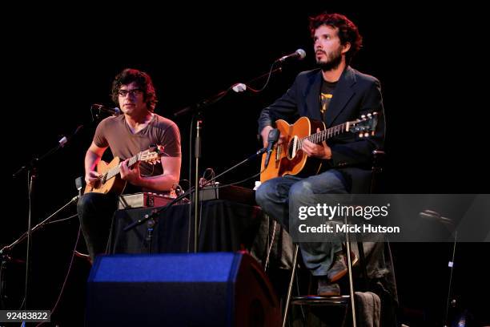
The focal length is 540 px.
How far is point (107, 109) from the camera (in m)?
4.523
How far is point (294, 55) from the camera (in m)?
3.497
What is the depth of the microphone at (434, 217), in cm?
451.6
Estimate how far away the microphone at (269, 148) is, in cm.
367.4
